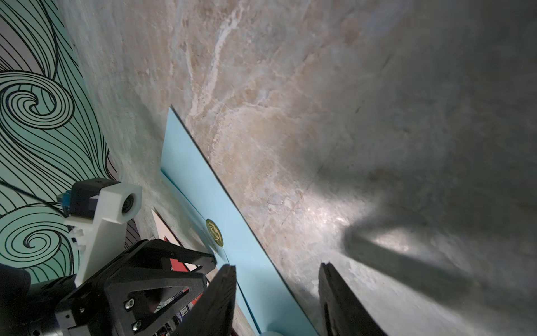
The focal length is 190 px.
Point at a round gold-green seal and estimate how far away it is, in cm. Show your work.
Location: (211, 226)
Edges: (207, 219), (222, 246)
Apparent span = √((222 − 207)² + (246 − 219)²) = 31 px
Real span ≈ 3.1 cm
Distance = focal length × real span / apparent span = 190 × 3.1 / 31 = 19.0 cm
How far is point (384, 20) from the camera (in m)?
0.061
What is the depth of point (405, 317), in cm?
8.9
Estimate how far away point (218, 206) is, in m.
0.173
